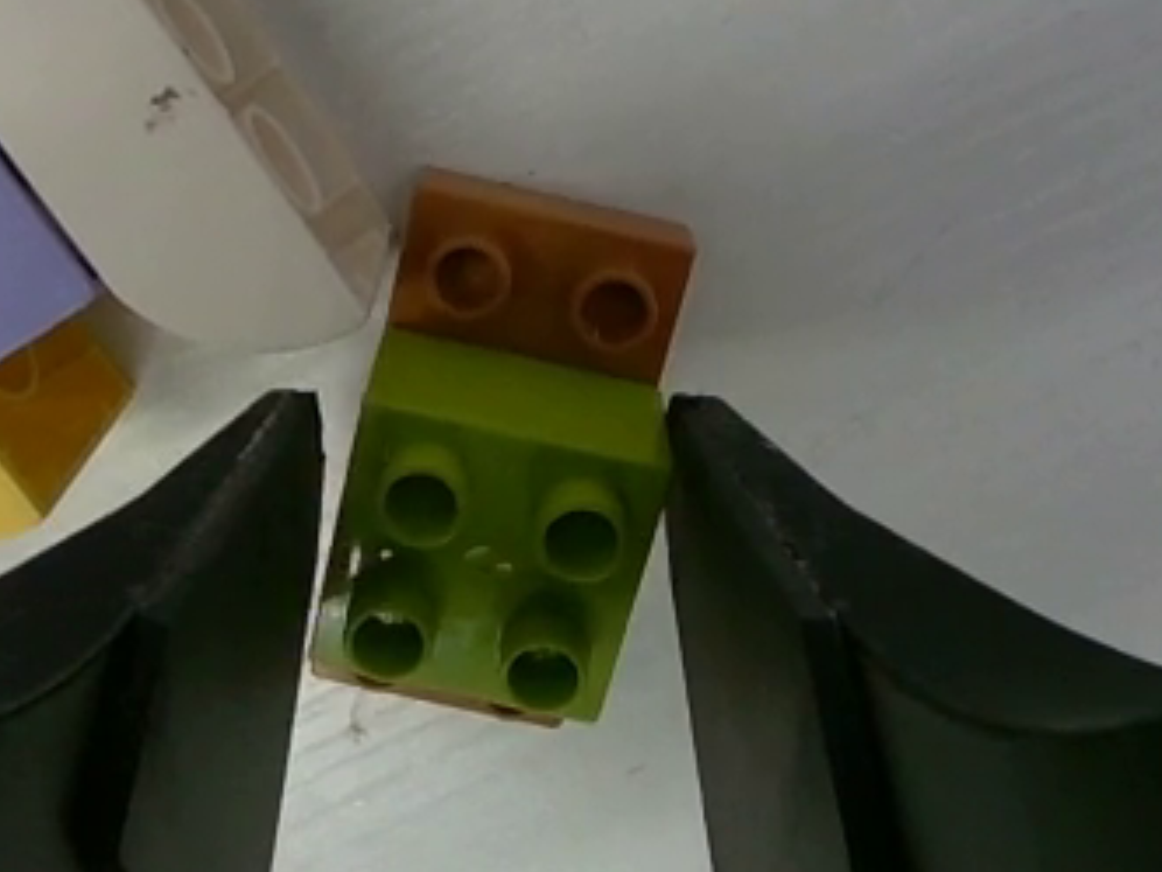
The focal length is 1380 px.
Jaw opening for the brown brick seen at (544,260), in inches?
I'd say 0.7 inches.
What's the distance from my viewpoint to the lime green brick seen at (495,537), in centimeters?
That's 13.6 centimeters.
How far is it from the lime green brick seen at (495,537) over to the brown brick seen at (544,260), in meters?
Straight line: 0.029 meters.
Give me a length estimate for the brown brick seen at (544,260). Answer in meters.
It's 0.030 meters long.
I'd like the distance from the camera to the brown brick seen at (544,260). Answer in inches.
Looks like 5.7 inches.
